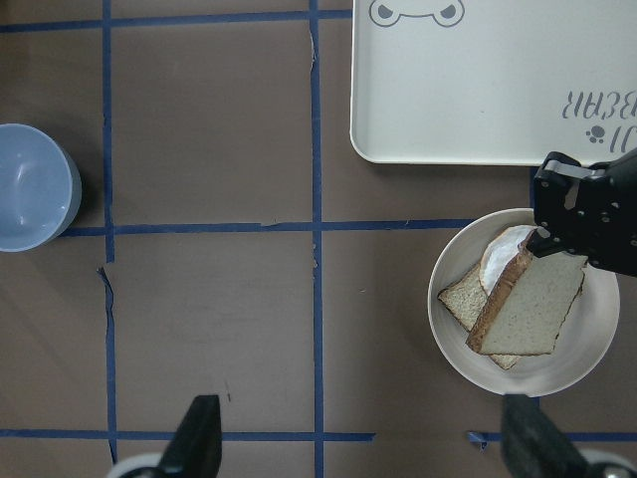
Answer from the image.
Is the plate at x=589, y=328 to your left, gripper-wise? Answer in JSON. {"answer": false}
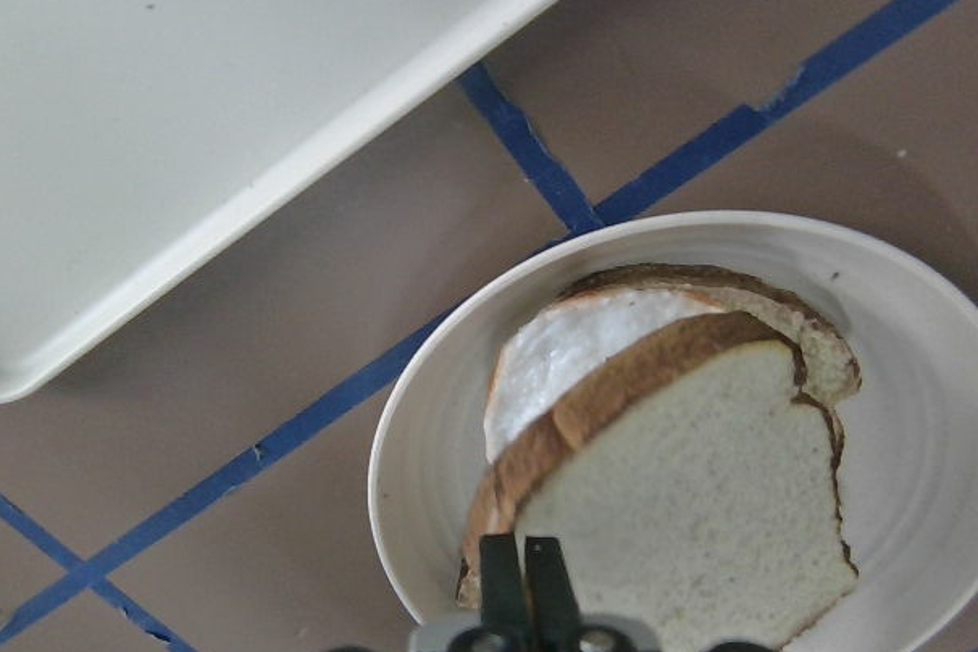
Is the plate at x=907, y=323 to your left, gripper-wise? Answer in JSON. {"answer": false}
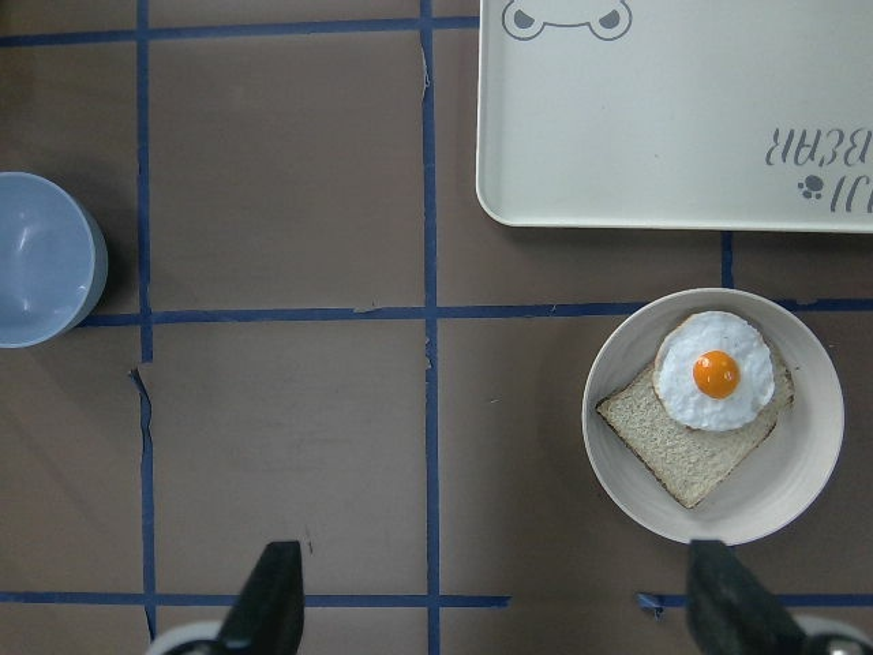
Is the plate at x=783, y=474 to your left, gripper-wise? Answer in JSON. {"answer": false}
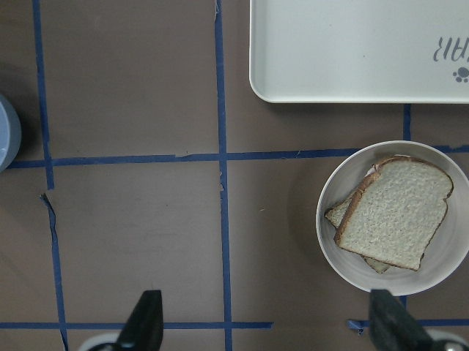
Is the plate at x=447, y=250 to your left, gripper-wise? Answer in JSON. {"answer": false}
